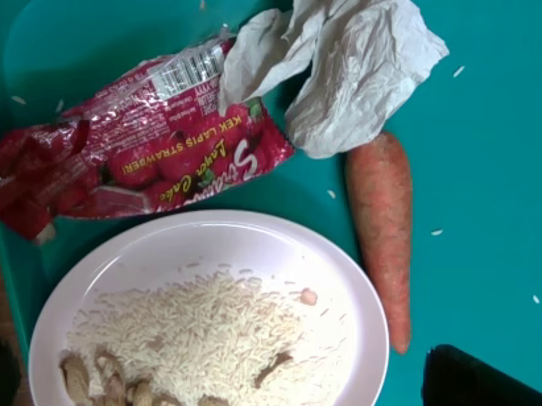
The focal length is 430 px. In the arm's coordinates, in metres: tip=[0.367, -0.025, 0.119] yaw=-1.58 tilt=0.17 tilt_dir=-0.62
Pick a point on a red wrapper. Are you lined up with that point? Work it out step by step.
Red wrapper: pixel (139, 153)
Going straight down, the gripper lands at: (197, 216)
Gap right in the picture ≈ -0.024 m
Gap up in the picture ≈ 0.028 m
Picture right, in the arm's axes = (cos(yaw), sin(yaw)) = (cos(-1.58), sin(-1.58)) = (-0.009, -1.000)
Picture up, in the arm's axes = (-sin(yaw), cos(yaw)) = (1.000, -0.009)
Move = gap right * picture right + gap up * picture up = -0.024 * (-0.009, -1.000) + 0.028 * (1.000, -0.009) = (0.028, 0.024) m
Target = tip + move = (0.367, -0.025) + (0.028, 0.024) = (0.395, -0.001) m
Distance to move = sqrt(0.028^2 + 0.024^2) = 0.037 m
Lined up (within 0.02 m)? 0.037 >= 0.02, so no
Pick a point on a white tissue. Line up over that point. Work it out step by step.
White tissue: pixel (354, 29)
Going straight down, the gripper lands at: (197, 216)
Gap right in the picture ≈ 0.050 m
Gap up in the picture ≈ 0.074 m
Picture right, in the arm's axes = (cos(yaw), sin(yaw)) = (cos(-1.58), sin(-1.58)) = (-0.009, -1.000)
Picture up, in the arm's axes = (-sin(yaw), cos(yaw)) = (1.000, -0.009)
Move = gap right * picture right + gap up * picture up = 0.050 * (-0.009, -1.000) + 0.074 * (1.000, -0.009) = (0.074, -0.051) m
Target = tip + move = (0.367, -0.025) + (0.074, -0.051) = (0.441, -0.076) m
Distance to move = sqrt(0.074^2 + (-0.051)^2) = 0.090 m
Lined up to begin with (within 0.02 m)? 0.090 >= 0.02, so no
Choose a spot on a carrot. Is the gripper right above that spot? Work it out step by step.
Carrot: pixel (376, 160)
Going straight down, the gripper lands at: (197, 216)
Gap right in the picture ≈ 0.080 m
Gap up in the picture ≈ 0.025 m
Picture right, in the arm's axes = (cos(yaw), sin(yaw)) = (cos(-1.58), sin(-1.58)) = (-0.009, -1.000)
Picture up, in the arm's axes = (-sin(yaw), cos(yaw)) = (1.000, -0.009)
Move = gap right * picture right + gap up * picture up = 0.080 * (-0.009, -1.000) + 0.025 * (1.000, -0.009) = (0.024, -0.080) m
Target = tip + move = (0.367, -0.025) + (0.024, -0.080) = (0.391, -0.105) m
Distance to move = sqrt(0.024^2 + (-0.080)^2) = 0.084 m
Lined up (within 0.02 m)? 0.084 >= 0.02, so no
